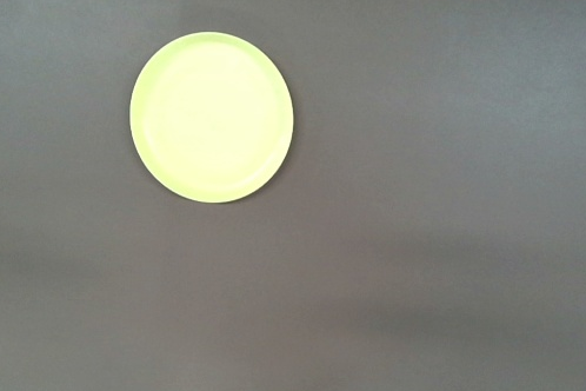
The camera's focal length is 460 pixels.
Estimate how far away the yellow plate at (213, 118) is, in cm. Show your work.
Actual size ≈ 18.7 cm
Edge pixels: (211, 32), (211, 203)
Apparent size = 203 - 32 = 171 px
Distance from the camera = focal length × actual size / apparent size = 460 × 18.7 / 171 = 50.3 cm
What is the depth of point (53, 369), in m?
0.637
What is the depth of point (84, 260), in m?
0.586
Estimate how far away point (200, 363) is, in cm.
62.9
